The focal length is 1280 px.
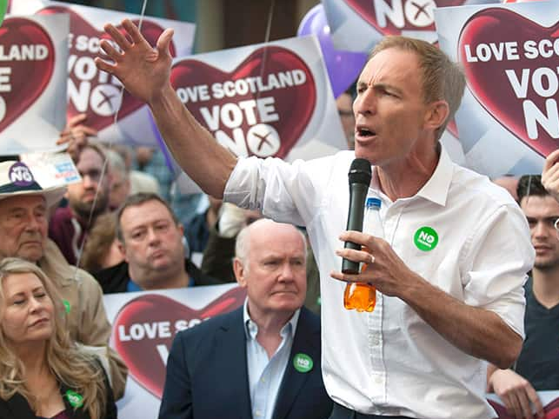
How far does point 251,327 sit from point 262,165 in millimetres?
1573

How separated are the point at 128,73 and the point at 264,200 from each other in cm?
52

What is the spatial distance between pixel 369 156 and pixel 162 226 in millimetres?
2891

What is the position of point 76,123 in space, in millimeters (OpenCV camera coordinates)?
(-1132, -478, 7204)

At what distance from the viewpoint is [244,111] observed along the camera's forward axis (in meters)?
6.66

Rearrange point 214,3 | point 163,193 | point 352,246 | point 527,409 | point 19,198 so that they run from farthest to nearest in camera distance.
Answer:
1. point 214,3
2. point 163,193
3. point 19,198
4. point 527,409
5. point 352,246

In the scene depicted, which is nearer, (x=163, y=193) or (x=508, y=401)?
(x=508, y=401)

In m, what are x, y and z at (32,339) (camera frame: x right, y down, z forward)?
(-0.96, 0.51, 5.06)

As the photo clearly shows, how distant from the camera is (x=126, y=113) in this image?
280 inches

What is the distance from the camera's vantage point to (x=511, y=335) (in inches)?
133

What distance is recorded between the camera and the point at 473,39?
15.2 ft

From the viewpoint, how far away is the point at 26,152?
645cm

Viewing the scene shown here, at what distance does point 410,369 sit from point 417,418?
0.44 feet

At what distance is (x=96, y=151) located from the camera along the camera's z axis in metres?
7.84

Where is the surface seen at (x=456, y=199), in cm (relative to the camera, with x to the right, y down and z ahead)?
(49, -3, 356)

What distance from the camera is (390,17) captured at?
643 centimetres

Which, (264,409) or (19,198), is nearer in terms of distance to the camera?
(264,409)

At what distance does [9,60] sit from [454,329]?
3.87m

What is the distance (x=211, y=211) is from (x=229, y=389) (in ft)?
9.28

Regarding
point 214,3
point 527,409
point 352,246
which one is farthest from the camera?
point 214,3

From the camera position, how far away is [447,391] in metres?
3.48

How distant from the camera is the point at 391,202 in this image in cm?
361
